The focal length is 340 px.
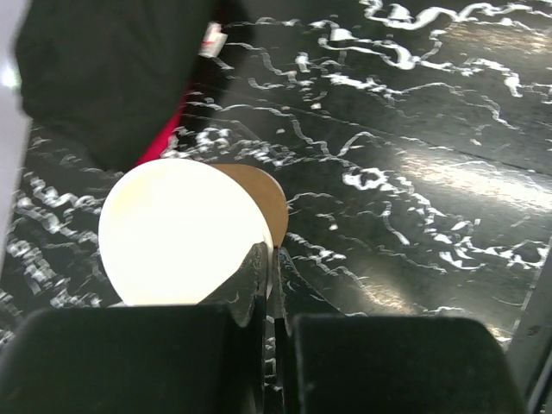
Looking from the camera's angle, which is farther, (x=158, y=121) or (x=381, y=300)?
(x=158, y=121)

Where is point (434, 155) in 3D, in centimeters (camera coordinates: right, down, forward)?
(15.9, -5.5, 33.9)

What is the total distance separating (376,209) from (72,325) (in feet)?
1.148

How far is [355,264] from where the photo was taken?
0.368 meters

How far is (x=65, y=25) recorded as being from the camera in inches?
16.19

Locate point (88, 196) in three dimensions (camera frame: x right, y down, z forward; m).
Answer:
(-0.278, -0.021, 0.491)

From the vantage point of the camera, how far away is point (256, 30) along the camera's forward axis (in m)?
0.397

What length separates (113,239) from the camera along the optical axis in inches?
6.52

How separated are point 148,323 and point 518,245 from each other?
374 millimetres

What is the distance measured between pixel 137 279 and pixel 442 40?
35.3 cm

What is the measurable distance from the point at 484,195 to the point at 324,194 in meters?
0.158

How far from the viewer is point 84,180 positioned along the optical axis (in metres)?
0.493

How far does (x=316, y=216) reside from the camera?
381mm

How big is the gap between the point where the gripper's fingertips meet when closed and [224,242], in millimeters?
40

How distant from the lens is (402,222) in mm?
351

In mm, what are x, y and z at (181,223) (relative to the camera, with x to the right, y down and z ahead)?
(-51, 7, 180)

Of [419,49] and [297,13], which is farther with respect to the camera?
[297,13]

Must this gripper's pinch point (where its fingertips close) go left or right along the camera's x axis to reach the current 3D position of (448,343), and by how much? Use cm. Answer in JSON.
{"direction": "right", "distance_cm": 1.8}

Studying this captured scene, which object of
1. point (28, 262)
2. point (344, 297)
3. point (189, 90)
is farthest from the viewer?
point (28, 262)

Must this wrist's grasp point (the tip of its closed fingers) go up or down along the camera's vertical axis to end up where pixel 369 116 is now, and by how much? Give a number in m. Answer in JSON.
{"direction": "up", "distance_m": 0.120}

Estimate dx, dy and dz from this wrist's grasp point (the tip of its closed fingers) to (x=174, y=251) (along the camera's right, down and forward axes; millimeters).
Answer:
(-53, 3, 32)

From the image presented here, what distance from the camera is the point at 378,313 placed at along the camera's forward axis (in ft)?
1.189

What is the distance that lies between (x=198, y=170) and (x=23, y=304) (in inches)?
22.21

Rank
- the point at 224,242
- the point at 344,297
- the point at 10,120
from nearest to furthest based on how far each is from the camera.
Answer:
the point at 344,297 < the point at 224,242 < the point at 10,120

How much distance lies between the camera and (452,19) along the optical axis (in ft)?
1.081

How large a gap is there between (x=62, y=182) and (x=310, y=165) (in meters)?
0.386

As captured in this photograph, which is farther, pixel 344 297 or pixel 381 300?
pixel 381 300
